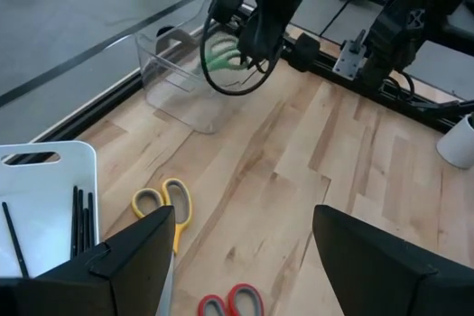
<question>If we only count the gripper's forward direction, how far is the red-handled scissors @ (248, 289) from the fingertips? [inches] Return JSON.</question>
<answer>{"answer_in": 6.7}</answer>
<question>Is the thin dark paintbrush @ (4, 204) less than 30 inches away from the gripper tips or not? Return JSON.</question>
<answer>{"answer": true}</answer>
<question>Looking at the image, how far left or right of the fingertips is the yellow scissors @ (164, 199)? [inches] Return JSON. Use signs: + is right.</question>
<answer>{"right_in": -3.3}</answer>
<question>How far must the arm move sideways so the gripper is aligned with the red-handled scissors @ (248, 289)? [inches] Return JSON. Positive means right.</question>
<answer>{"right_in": 0.9}</answer>
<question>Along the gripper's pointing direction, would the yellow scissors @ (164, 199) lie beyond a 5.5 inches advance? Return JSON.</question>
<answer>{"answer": true}</answer>
